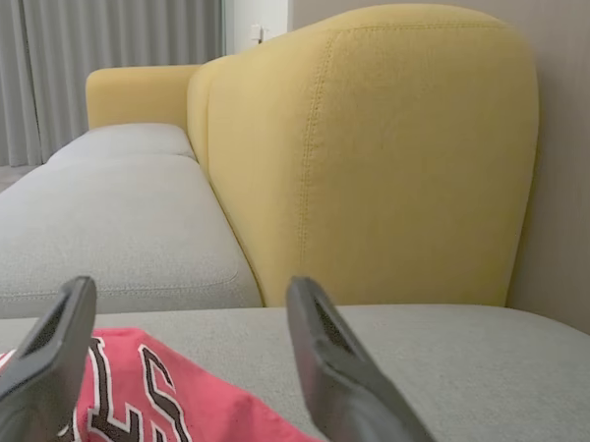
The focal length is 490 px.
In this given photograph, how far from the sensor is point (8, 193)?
3.439ft

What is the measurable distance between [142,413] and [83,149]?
171.6 cm

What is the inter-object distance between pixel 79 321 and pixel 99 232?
2.283 feet

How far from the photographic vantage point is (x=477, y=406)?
1.193 ft

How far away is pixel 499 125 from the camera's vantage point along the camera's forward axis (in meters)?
0.62

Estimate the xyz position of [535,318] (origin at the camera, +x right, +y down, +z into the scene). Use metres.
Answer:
(0.247, 0.104, 0.566)

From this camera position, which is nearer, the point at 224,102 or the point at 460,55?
the point at 460,55

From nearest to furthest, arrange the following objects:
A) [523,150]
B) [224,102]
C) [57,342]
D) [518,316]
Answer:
1. [57,342]
2. [518,316]
3. [523,150]
4. [224,102]

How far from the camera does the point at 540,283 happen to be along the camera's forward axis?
676 millimetres

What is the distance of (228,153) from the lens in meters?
1.08

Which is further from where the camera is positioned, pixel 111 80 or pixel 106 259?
pixel 111 80

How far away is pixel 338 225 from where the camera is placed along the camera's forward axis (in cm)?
61.7

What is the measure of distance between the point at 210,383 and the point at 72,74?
366.0cm

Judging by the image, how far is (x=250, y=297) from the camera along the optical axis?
0.70 m

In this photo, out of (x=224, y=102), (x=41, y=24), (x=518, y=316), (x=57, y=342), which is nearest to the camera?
(x=57, y=342)

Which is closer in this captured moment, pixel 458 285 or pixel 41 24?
pixel 458 285

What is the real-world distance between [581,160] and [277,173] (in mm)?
337

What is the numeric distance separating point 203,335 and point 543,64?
53.8cm

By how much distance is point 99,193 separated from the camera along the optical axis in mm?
974

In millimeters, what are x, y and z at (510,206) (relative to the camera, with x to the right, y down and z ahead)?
(256, -15, 661)

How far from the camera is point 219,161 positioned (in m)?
1.21

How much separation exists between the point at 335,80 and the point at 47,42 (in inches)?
134.54

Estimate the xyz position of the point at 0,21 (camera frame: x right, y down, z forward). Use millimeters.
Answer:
(-2050, -1435, 3147)
